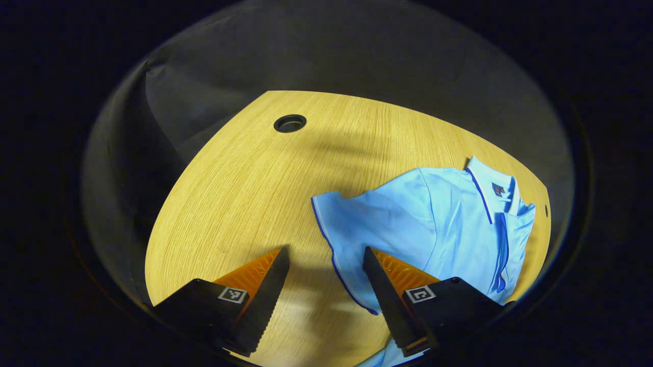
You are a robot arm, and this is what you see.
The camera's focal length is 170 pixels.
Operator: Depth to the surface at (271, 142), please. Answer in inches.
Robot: 8.9
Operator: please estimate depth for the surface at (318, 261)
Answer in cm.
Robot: 14.2
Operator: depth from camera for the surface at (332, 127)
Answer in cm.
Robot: 24.1
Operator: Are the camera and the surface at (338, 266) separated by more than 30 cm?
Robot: no
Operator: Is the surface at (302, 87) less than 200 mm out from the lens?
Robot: no
